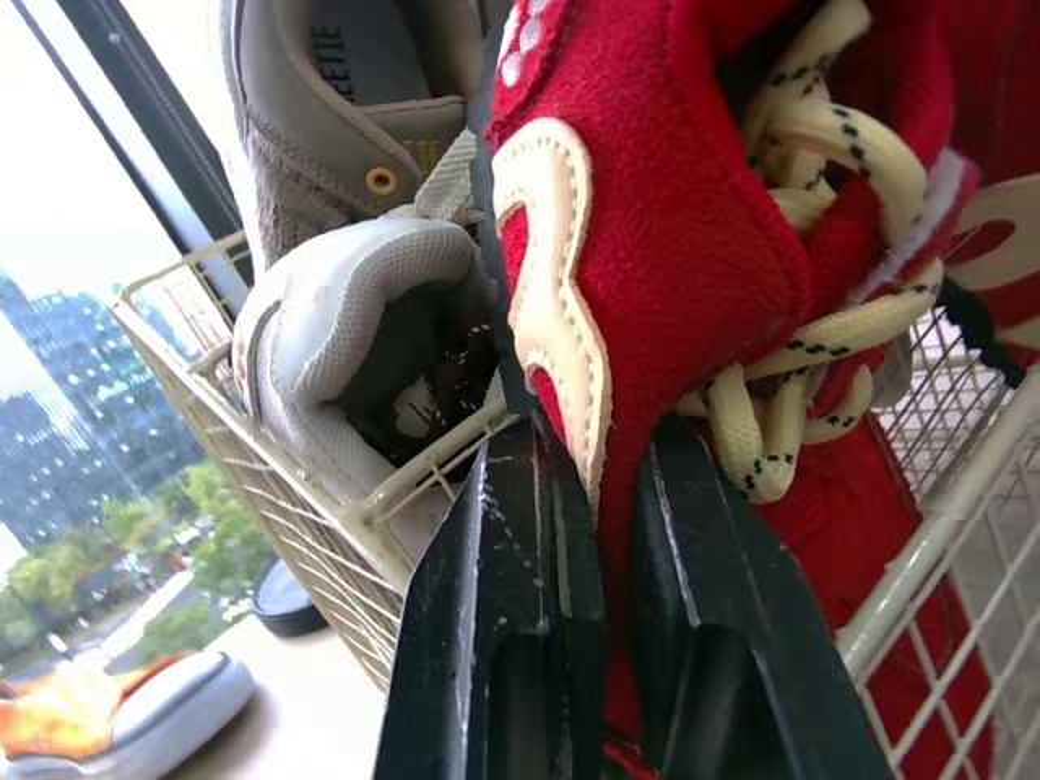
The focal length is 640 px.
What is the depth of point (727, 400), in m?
0.076
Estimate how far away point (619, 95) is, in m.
0.072
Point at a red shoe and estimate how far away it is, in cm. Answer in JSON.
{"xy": [667, 283], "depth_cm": 7.0}
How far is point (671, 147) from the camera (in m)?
0.069
